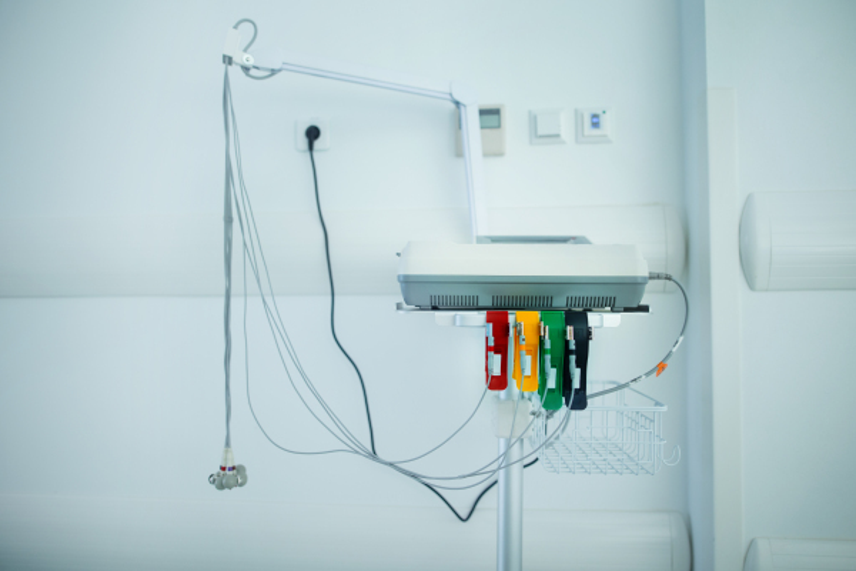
<question>hey which is further back, the green ecg clip at pixel (552, 359) or the point at (498, 207)</question>
<answer>The point at (498, 207) is the farther one.</answer>
<question>hey which is further back, the yellow ecg clip at pixel (527, 350) or the point at (826, 488)</question>
<answer>The point at (826, 488) is the farther one.</answer>
<question>hey which is further back, the white device housing at pixel (521, 276) or the point at (644, 134)</question>
<answer>The point at (644, 134) is the farther one.</answer>
<question>hey which is further back, the red ecg clip at pixel (497, 350) or the point at (445, 229)</question>
<answer>The point at (445, 229) is the farther one.</answer>
<question>Estimate, in the real 3D scene, the distance from the red ecg clip at pixel (497, 350) to the white device housing at pixel (521, 276).</question>
<answer>12.3 cm or so.</answer>
